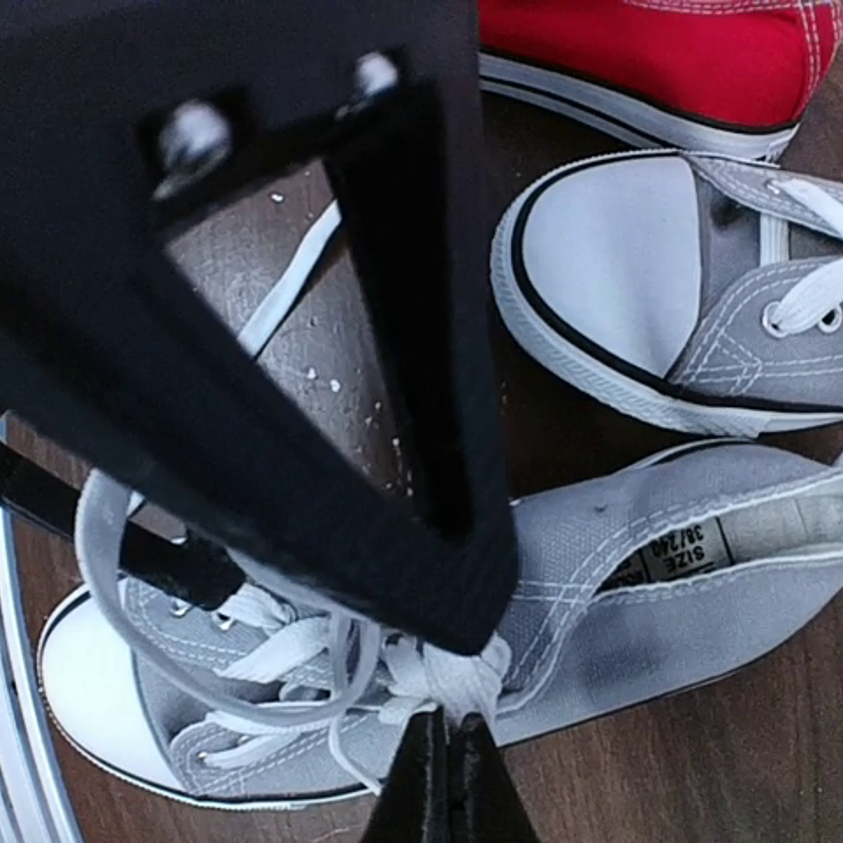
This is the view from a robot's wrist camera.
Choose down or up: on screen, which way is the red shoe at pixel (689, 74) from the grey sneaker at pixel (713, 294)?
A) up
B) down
A
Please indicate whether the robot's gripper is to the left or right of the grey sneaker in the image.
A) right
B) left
B
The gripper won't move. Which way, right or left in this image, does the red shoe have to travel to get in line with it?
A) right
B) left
B
